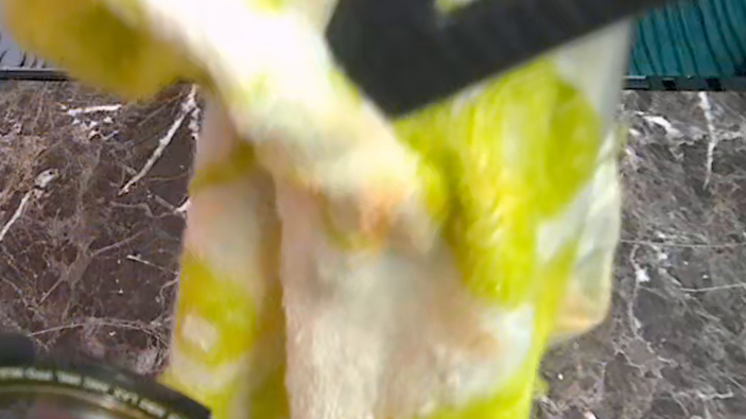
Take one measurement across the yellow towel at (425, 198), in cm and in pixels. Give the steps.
Real size ≈ 8.1 cm
Edge pixels: (175, 313), (613, 112)
Size in pixels = √((613 − 175)² + (313 − 112)²) = 482 px
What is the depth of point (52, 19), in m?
0.095
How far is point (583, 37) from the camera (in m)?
0.087
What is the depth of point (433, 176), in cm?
10.1
